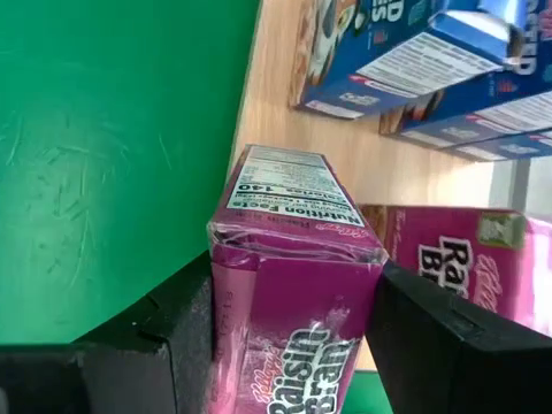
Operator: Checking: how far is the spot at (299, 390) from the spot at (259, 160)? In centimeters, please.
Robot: 8.0 centimeters.
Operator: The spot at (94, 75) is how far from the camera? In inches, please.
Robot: 9.1 inches.
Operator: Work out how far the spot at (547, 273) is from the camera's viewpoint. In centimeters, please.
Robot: 13.4 centimeters.
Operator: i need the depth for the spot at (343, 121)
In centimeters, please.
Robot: 24.2 centimeters.
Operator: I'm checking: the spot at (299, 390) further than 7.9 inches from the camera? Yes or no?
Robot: No.
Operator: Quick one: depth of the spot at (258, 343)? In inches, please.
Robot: 3.6 inches.
